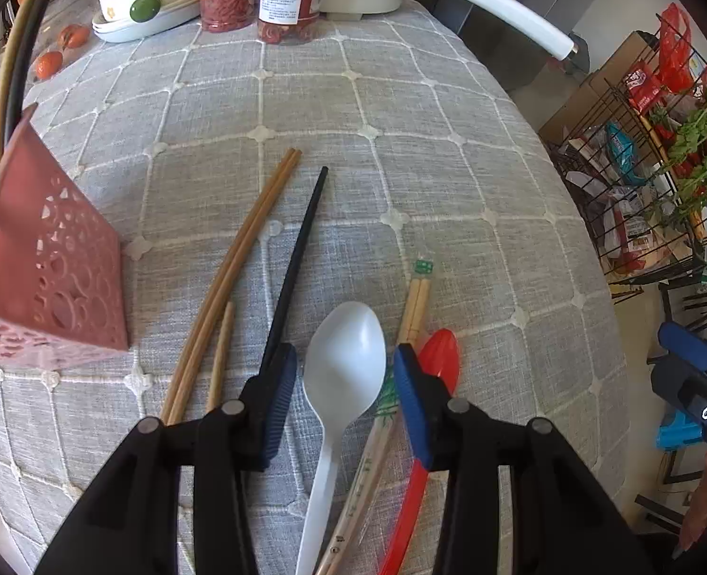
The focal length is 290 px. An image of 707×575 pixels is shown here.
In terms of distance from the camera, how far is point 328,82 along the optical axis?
0.184 metres

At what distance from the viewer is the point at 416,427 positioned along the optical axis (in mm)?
80

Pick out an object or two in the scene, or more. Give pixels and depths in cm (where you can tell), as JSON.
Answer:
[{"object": "black chopstick", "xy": [305, 237], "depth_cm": 14.3}, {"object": "white plastic spoon", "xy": [343, 374], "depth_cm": 12.2}, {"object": "brown chopsticks", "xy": [234, 265], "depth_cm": 13.0}, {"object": "wrapped bamboo chopsticks", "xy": [416, 303], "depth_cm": 14.5}, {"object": "pink perforated holder", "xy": [59, 265]}, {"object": "red spoon", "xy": [440, 360], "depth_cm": 13.0}]

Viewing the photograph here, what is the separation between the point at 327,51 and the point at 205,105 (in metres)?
0.124

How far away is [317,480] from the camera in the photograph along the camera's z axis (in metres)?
0.107

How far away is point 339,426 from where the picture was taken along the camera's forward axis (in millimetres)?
119

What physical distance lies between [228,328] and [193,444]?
0.065m

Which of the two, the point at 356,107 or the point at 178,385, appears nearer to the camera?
the point at 178,385

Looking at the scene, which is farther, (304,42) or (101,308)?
(304,42)

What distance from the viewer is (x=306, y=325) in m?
0.134

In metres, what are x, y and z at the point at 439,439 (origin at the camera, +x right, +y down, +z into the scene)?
(0.024, 0.042, 0.069)

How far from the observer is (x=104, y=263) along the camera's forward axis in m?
0.100

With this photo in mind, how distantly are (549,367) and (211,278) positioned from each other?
8.17 inches

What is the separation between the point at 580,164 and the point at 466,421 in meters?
0.519

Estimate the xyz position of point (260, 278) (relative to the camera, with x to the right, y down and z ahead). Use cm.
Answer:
(-4.4, -0.4, 13.5)

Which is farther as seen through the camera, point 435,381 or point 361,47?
point 361,47

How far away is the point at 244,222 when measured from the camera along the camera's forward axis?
0.137m

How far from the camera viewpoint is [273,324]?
5.01 inches
